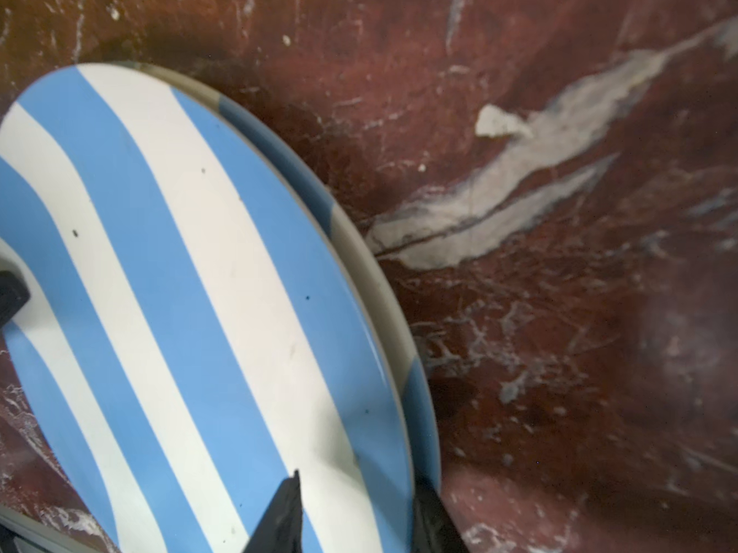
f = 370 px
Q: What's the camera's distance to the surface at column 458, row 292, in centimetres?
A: Roughly 9.3cm.
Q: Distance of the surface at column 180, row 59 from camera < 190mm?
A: Yes.
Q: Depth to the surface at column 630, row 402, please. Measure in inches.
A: Roughly 3.3in.
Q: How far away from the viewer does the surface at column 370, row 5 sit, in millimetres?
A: Roughly 83mm.
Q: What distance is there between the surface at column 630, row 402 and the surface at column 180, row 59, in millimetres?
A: Roughly 141mm.
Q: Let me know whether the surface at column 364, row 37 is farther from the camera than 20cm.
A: No.
